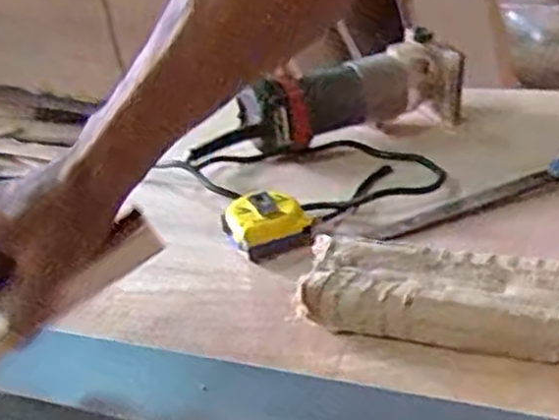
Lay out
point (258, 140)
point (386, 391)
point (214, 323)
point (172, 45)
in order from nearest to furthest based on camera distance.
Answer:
point (172, 45)
point (386, 391)
point (214, 323)
point (258, 140)

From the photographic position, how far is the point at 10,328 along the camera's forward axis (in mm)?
435

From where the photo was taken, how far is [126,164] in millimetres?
455

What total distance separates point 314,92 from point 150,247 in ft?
1.225

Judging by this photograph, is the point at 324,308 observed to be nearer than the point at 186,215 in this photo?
Yes

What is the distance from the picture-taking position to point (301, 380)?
0.499 meters

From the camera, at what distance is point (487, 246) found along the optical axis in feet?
2.145

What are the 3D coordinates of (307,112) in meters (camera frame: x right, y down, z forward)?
(0.028, -0.099, 0.791)

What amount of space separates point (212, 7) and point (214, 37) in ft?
0.067

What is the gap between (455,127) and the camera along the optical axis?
33.35 inches

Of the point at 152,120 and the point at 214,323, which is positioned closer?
the point at 152,120

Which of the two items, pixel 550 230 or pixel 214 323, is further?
pixel 550 230

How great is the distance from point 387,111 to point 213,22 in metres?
0.411

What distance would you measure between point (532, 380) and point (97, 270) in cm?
28.1

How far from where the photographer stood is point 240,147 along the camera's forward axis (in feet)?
2.546

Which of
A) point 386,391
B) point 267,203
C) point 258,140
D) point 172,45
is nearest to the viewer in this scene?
point 172,45

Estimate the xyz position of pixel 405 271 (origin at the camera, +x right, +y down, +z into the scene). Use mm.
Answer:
(89, 45, 551)

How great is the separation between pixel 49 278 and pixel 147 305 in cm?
16.3

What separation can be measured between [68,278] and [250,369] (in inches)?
5.67

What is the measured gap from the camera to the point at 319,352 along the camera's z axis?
20.68 inches

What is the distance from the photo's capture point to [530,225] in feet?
2.200

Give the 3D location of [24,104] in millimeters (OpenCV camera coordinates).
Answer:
(-872, -359, 2578)

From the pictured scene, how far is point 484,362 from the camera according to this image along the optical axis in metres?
0.504
